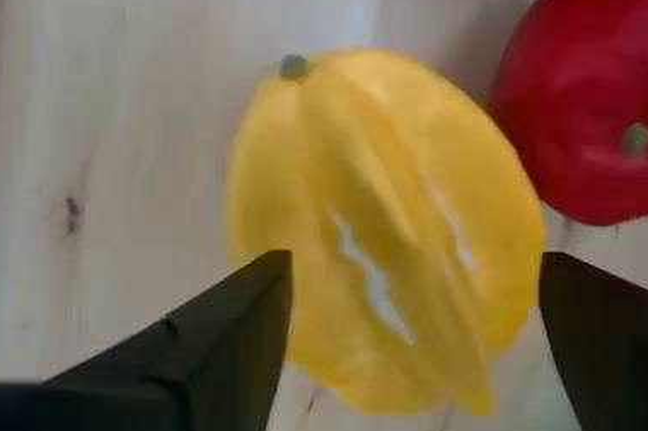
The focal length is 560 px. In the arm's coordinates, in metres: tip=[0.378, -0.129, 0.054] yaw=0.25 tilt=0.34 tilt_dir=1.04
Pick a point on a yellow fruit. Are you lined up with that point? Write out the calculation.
Yellow fruit: at (381, 186)
Going straight down, the gripper lands at: (417, 273)
Error right in the picture ~ -0.007 m
Error up in the picture ~ 0.017 m
Picture right, in the arm's axes = (cos(yaw), sin(yaw)) = (cos(0.25), sin(0.25)) = (0.969, 0.247)
Picture up, in the arm's axes = (-sin(yaw), cos(yaw)) = (-0.247, 0.969)
Move = error right * picture right + error up * picture up = -0.007 * (0.969, 0.247) + 0.017 * (-0.247, 0.969) = (-0.011, 0.015) m
New position = tip + move = (0.378, -0.129) + (-0.011, 0.015) = (0.367, -0.114) m
Length of the move = sqrt((-0.011)**2 + 0.015**2) = 0.019 m
Lined up (within 0.02 m)? 0.019 < 0.02, so yes
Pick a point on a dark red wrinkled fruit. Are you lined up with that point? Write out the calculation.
Dark red wrinkled fruit: at (633, 103)
Going straight down, the gripper lands at: (417, 273)
Error right in the picture ~ 0.054 m
Error up in the picture ~ 0.034 m
Picture right, in the arm's axes = (cos(yaw), sin(yaw)) = (cos(0.25), sin(0.25)) = (0.969, 0.247)
Picture up, in the arm's axes = (-sin(yaw), cos(yaw)) = (-0.247, 0.969)
Move = error right * picture right + error up * picture up = 0.054 * (0.969, 0.247) + 0.034 * (-0.247, 0.969) = (0.044, 0.046) m
New position = tip + move = (0.378, -0.129) + (0.044, 0.046) = (0.422, -0.083) m
Length of the move = sqrt(0.044**2 + 0.046**2) = 0.064 m
Lined up (within 0.02 m)? 0.064 >= 0.02, so no
